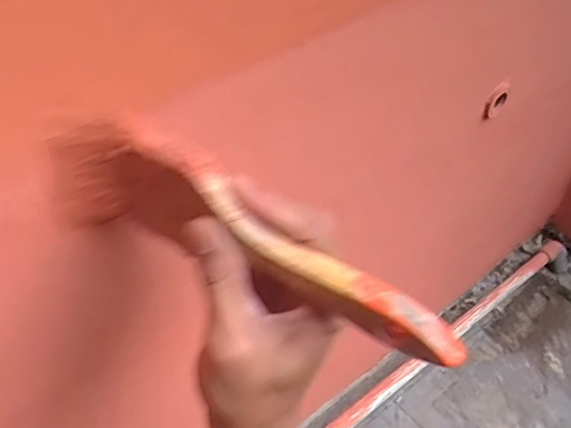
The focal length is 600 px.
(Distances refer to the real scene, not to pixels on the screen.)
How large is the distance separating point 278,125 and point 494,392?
0.711m

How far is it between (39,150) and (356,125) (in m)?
0.954

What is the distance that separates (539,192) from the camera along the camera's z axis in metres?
1.093

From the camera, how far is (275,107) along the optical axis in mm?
1286

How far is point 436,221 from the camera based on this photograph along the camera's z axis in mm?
1276

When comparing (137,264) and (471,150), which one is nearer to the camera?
(137,264)

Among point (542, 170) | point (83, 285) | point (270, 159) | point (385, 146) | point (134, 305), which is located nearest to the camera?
point (83, 285)

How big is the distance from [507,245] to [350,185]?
13.77 inches

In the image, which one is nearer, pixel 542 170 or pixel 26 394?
pixel 26 394

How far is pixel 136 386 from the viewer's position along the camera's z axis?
1.417 ft

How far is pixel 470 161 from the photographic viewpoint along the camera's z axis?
110.4 cm

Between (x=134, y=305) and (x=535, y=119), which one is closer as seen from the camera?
(x=134, y=305)

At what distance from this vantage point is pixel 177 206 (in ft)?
0.875

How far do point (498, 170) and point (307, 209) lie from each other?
461 millimetres

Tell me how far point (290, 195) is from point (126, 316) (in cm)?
104.2

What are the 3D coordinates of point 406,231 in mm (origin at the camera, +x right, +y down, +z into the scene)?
(266, 40, 1329)

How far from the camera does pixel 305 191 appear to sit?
1382 millimetres

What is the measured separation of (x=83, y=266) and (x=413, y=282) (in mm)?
1160

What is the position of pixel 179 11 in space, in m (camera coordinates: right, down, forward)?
(-0.199, -0.379, 1.127)

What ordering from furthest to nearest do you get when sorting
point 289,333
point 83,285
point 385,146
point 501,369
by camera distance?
point 385,146, point 501,369, point 83,285, point 289,333

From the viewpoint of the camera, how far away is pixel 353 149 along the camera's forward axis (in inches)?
48.52

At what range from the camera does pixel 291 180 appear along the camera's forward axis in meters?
1.381

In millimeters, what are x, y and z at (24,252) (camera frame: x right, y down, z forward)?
(-130, 19, 301)
